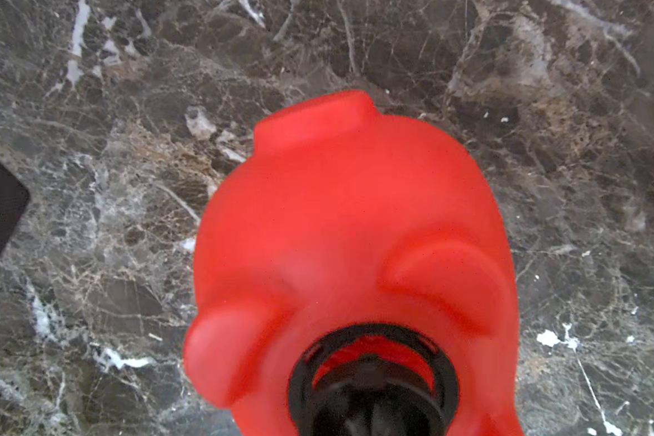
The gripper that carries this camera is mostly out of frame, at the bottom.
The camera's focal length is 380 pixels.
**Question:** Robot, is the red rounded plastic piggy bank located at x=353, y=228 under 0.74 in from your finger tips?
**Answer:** No.

